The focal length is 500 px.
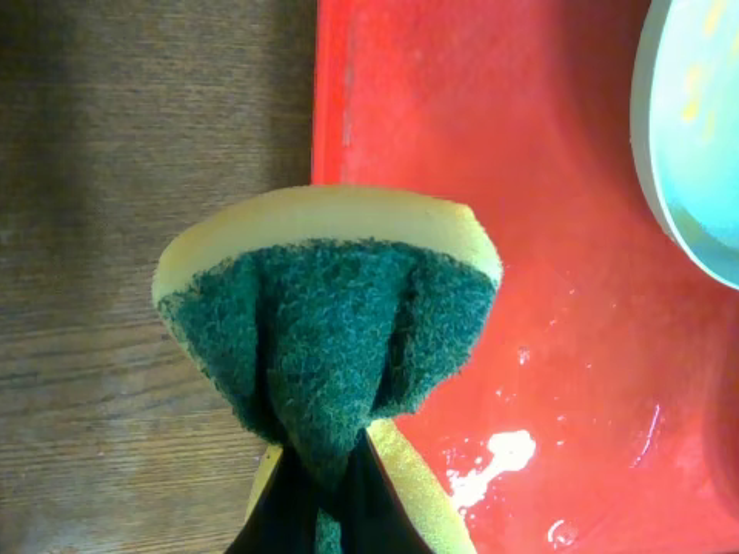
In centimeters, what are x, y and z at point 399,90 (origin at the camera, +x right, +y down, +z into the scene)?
(1.1, -6.9, 18.5)

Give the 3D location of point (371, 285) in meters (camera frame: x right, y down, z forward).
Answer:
(0.000, 0.001, 0.072)

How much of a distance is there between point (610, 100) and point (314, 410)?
0.196 metres

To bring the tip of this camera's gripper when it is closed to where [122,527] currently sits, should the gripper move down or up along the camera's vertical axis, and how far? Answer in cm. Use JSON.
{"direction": "down", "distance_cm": 6.3}

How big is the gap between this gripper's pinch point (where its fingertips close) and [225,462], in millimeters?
117

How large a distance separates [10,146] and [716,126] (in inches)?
10.91

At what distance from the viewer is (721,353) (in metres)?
0.255

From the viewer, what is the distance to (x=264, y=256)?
0.068 meters

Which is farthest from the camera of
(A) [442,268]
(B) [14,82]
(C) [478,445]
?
(C) [478,445]

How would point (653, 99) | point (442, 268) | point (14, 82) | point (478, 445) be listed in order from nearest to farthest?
point (442, 268) → point (14, 82) → point (653, 99) → point (478, 445)

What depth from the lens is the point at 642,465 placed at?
0.834 feet

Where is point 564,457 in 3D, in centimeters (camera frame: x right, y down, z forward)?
(9.1, 8.5, 23.9)

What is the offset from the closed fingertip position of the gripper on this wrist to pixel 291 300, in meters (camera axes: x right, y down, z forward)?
(-0.003, -0.031, -0.024)

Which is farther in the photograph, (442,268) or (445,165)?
(445,165)

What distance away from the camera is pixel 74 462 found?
176 millimetres

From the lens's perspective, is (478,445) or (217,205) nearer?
(217,205)

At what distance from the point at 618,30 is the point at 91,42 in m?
0.198

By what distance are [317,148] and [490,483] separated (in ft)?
0.544

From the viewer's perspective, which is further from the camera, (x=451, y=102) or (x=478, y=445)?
(x=478, y=445)

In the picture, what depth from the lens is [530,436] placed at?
231 mm

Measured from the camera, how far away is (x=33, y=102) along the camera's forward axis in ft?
0.502

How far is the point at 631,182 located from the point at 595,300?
5.3 centimetres

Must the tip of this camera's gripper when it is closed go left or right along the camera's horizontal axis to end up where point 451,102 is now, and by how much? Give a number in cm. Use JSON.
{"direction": "right", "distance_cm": 3.8}

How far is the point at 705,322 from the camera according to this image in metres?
0.248

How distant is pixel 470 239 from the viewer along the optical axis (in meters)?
0.076

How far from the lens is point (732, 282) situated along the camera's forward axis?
22.4cm
